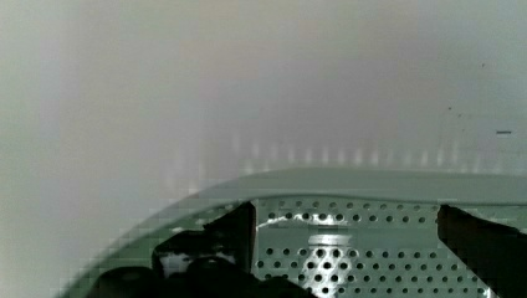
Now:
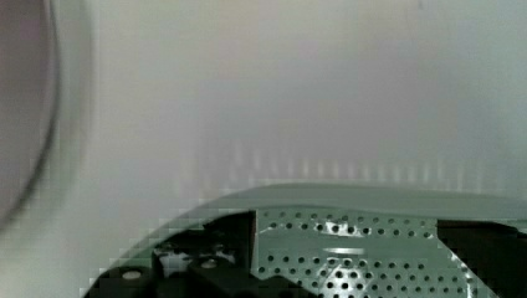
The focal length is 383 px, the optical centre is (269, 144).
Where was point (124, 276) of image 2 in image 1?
on the gripper
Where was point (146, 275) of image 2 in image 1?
on the gripper
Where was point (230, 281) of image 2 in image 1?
on the gripper
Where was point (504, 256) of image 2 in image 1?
on the gripper
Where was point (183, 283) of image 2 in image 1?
on the gripper
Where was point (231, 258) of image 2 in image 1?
on the gripper
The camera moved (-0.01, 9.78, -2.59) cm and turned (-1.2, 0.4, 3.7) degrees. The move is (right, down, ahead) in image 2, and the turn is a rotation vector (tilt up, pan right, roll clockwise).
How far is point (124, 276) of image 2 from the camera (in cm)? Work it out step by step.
Same point in image 1: it moves with the camera, so can't triangulate
Estimated depth ≈ 9.4 cm
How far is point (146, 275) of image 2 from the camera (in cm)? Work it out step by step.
Same point in image 1: it moves with the camera, so can't triangulate
Estimated depth ≈ 9.4 cm
